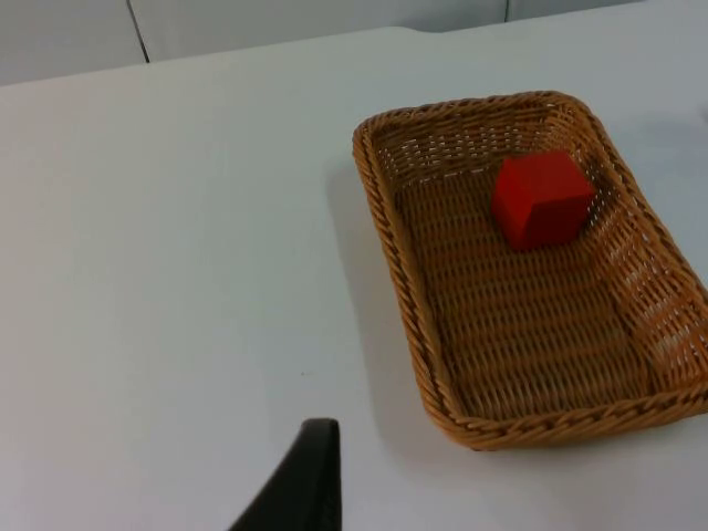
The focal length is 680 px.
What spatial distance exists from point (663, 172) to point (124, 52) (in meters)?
0.540

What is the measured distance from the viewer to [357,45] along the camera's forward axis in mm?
729

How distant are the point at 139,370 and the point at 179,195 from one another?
17.7 cm

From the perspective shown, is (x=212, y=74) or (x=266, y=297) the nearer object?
(x=266, y=297)

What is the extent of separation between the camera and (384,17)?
74.5 cm

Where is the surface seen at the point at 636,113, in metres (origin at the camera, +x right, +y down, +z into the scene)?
(0.257, -0.152, 0.631)

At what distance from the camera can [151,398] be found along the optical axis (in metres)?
0.456

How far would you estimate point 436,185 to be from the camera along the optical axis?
0.560 m

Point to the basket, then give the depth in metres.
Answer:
[389,232], 0.457 metres

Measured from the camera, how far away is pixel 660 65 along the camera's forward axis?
2.225 ft

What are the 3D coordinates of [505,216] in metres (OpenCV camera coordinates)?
(0.109, -0.046, 0.507)

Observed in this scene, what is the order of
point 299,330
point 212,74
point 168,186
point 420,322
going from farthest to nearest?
point 212,74 → point 168,186 → point 299,330 → point 420,322

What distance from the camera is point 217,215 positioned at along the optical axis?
56.8cm

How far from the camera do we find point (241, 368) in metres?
0.468

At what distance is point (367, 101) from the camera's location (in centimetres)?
66.4

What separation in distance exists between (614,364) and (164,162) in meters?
0.415

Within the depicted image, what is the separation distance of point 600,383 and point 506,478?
3.45 inches

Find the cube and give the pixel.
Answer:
(541,199)

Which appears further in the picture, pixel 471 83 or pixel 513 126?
pixel 471 83
